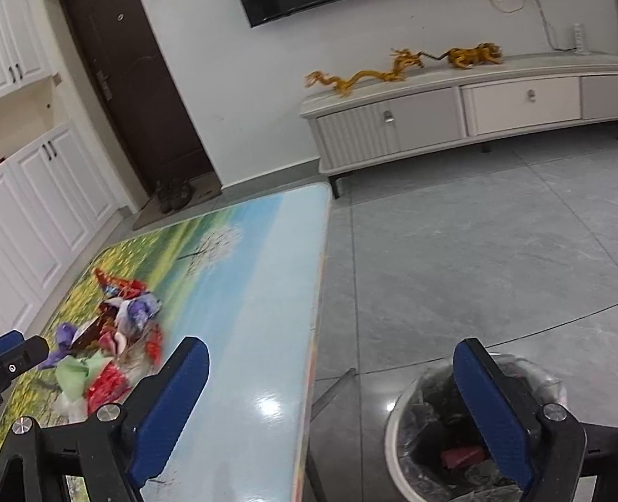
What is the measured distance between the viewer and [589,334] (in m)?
0.59

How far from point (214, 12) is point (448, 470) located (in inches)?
70.63

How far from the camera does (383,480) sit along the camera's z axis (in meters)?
0.56

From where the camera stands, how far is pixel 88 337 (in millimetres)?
410

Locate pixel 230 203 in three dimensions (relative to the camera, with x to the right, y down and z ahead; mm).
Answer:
(-435, -261, 1849)

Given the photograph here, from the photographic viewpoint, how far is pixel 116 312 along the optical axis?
0.43 meters

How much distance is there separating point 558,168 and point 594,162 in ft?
0.68

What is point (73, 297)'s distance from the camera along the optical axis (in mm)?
597

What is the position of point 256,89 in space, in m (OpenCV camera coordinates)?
(-0.256, -0.765, 1.484)

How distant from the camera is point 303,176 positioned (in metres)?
1.74

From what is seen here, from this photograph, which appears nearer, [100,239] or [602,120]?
[602,120]

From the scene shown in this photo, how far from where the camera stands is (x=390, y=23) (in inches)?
48.37

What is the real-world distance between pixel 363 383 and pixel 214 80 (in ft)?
4.80

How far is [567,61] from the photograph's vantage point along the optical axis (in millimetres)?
1022

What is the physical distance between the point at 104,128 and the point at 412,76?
2.20m

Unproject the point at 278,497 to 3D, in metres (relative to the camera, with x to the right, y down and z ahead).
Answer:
(-0.026, 0.181, 0.204)

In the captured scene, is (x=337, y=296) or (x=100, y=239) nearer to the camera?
(x=337, y=296)

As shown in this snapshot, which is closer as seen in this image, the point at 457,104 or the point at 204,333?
the point at 204,333

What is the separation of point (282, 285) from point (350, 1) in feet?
4.53

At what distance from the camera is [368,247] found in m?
1.15

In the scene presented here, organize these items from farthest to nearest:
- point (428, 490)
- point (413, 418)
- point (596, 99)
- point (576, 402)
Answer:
point (596, 99)
point (576, 402)
point (413, 418)
point (428, 490)

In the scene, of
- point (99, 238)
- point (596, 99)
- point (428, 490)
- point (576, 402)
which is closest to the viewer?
point (428, 490)

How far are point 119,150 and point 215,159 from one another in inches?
45.77
